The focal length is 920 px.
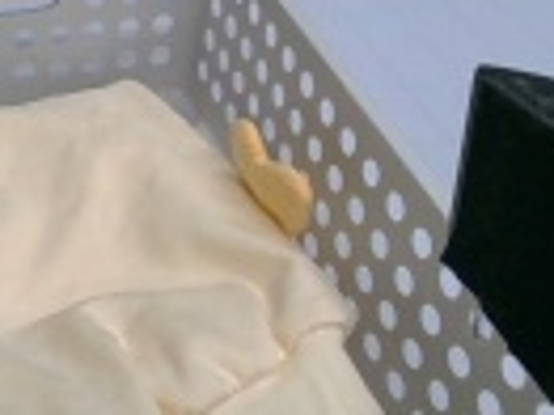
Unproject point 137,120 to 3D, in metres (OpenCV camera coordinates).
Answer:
(-0.052, -0.032, 0.333)

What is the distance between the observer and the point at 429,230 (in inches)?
10.42

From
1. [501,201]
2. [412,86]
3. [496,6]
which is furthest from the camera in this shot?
[496,6]

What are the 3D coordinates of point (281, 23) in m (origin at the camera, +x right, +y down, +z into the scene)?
(0.001, -0.064, 0.324)

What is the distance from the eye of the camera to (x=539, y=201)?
0.100m

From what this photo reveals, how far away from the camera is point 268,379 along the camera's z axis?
0.247 m

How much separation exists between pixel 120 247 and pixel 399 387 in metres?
0.096

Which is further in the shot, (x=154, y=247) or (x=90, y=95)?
(x=90, y=95)

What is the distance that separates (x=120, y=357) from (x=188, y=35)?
0.187 meters

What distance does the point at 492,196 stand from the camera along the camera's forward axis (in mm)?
108

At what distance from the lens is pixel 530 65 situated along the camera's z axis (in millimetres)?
474

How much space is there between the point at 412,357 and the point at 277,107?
0.341 ft

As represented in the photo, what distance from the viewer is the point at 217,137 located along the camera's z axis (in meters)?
0.382

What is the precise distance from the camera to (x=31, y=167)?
314 mm

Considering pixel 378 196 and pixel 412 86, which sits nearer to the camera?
pixel 378 196

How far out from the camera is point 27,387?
226 millimetres

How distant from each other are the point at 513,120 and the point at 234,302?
168 mm

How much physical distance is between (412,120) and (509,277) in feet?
1.071

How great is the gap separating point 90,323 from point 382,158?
0.098 metres

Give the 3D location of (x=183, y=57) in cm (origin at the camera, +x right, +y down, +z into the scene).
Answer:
(-4.1, -6.4, 39.2)

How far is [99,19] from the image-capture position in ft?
1.197

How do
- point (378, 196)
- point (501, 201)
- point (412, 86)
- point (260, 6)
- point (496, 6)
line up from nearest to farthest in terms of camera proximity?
point (501, 201), point (378, 196), point (260, 6), point (412, 86), point (496, 6)
